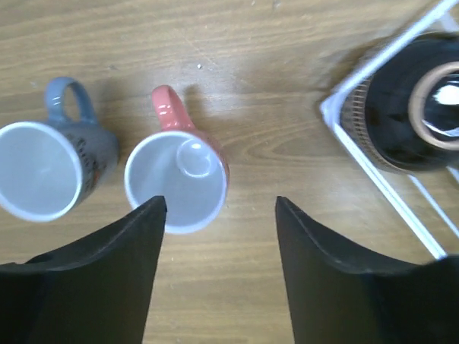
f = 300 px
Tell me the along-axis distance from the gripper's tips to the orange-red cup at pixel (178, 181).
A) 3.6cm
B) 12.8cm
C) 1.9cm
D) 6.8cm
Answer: D) 6.8cm
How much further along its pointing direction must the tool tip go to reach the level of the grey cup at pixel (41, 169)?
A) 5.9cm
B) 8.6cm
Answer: A) 5.9cm
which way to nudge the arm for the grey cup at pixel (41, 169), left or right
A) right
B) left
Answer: B) left
